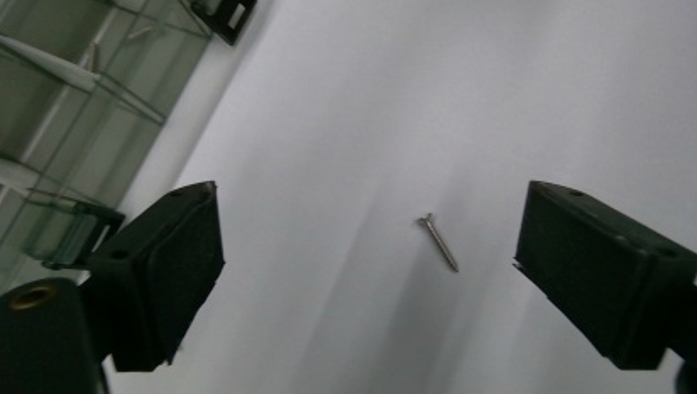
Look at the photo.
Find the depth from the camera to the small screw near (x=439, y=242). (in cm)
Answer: 14.4 cm
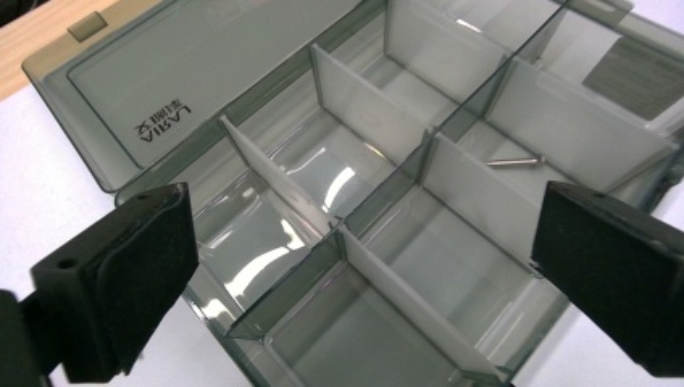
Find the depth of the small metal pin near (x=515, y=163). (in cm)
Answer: 16.0 cm
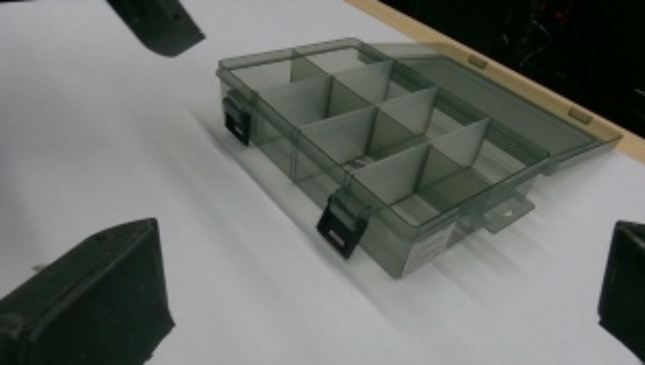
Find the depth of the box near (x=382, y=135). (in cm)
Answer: 30.2 cm
